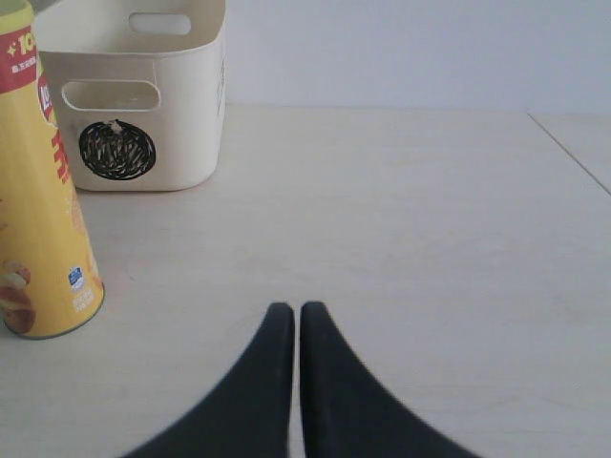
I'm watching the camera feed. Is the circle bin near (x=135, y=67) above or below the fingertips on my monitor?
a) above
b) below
a
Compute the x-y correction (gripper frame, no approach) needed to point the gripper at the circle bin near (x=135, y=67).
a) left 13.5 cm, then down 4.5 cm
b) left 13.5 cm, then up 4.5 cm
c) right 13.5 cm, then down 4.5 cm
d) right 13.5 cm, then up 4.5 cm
b
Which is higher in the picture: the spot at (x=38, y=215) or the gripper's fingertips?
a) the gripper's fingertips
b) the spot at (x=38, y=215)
b
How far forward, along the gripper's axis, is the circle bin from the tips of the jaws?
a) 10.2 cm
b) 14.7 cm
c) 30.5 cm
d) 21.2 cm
c
